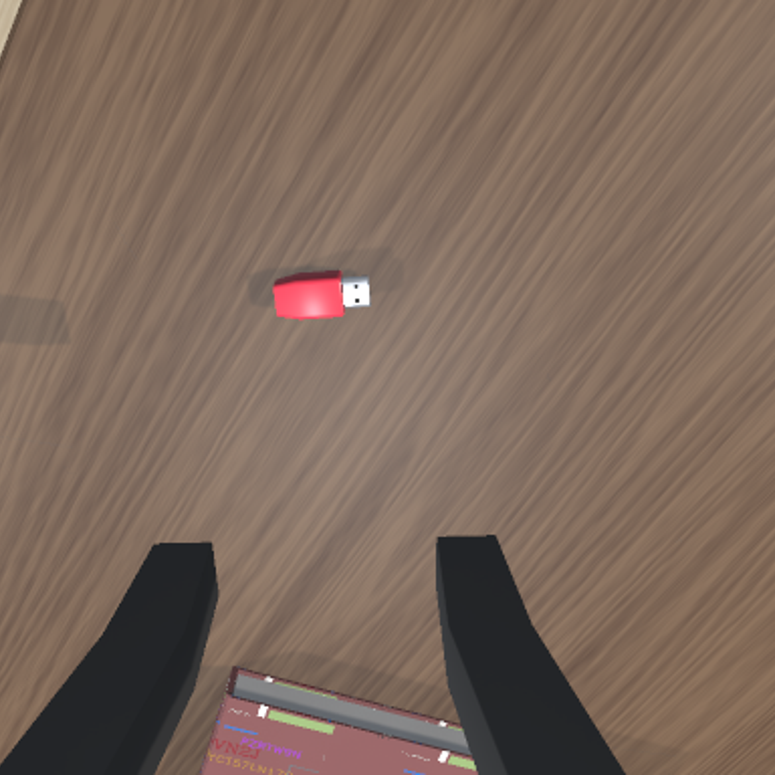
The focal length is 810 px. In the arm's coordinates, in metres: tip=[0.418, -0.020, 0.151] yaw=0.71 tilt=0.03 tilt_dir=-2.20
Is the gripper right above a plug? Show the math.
Plug: at (319, 295)
Where the gripper would land: (351, 357)
Offset right in the picture ≈ -0.006 m
Offset up in the picture ≈ 0.021 m
Picture right, in the arm's axes = (cos(yaw), sin(yaw)) = (cos(0.71), sin(0.71)) = (0.758, 0.652)
Picture up, in the arm's axes = (-sin(yaw), cos(yaw)) = (-0.652, 0.758)
Move = offset right × picture right + offset up × picture up = -0.006 × (0.758, 0.652) + 0.021 × (-0.652, 0.758) = (-0.018, 0.012) m
Goal = tip + move = (0.418, -0.020) + (-0.018, 0.012) = (0.400, -0.008) m
Distance to move = √((-0.018)² + 0.012²) = 0.022 m
Lined up (within 0.02 m)? 0.022 ≥ 0.02, so no
